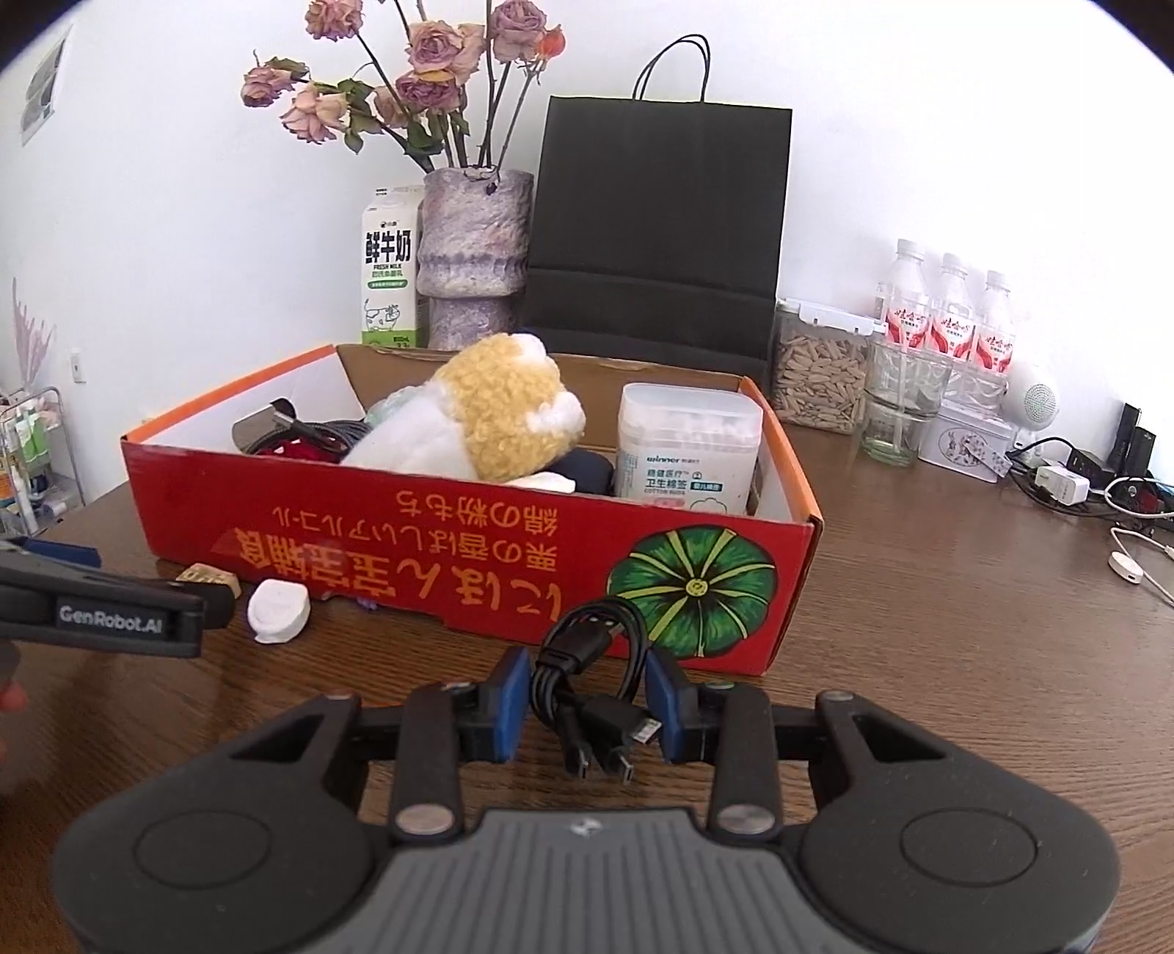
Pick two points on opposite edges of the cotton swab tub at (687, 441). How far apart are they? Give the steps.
Real span ≈ 6.4 cm
Edge pixels: (618, 441), (757, 455)
Apparent span = sqrt((757 - 618)^2 + (455 - 441)^2) = 140 px
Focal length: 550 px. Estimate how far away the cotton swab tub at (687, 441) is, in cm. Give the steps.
Depth = focal length * real span / apparent span = 550 * 6.4 / 140 = 25.1 cm
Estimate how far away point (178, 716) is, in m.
0.15
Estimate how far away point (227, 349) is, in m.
0.79
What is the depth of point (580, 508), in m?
0.18
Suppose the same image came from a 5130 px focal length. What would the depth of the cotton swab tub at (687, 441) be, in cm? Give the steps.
Depth = focal length * real span / apparent span = 5130 * 6.4 / 140 = 234.5 cm
